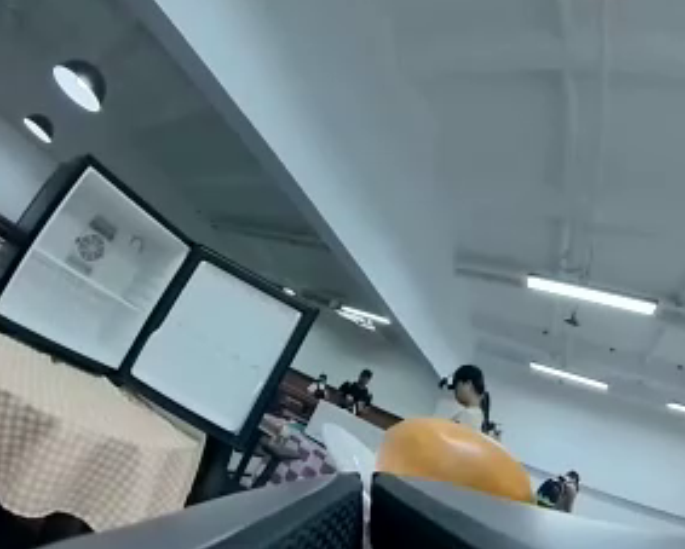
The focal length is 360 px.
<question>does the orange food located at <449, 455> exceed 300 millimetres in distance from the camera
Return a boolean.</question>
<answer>false</answer>
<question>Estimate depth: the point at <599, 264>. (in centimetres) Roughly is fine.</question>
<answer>Approximately 362 centimetres.</answer>
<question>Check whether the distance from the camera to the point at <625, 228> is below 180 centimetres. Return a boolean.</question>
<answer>false</answer>
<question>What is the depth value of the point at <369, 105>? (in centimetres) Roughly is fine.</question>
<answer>Its depth is about 280 centimetres.</answer>
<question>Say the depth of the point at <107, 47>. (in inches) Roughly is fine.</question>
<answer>Depth: 122 inches.</answer>
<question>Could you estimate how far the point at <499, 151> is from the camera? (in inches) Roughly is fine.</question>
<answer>It's roughly 125 inches from the lens.</answer>
